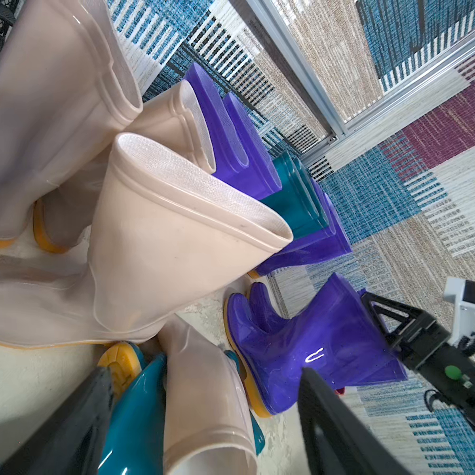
If the gripper slid straight sideways into the purple boot seen at x=331, y=340, which side of the purple boot seen at x=331, y=340, as the camera sees it, would not take the hit, right or left?
right
To look directly at the purple boot seen at x=331, y=340, should a person sharing the camera's viewpoint turn right or left?
right
Which of the purple boot seen at x=331, y=340 or the beige boot seen at x=181, y=233 would a ball rolled straight from the camera at constant speed hit first, if aimed at each in turn?
the beige boot
If your eyes travel down the frame, which of the beige boot seen at x=181, y=233 or the purple boot seen at x=331, y=340 is the final one they meet?
the purple boot
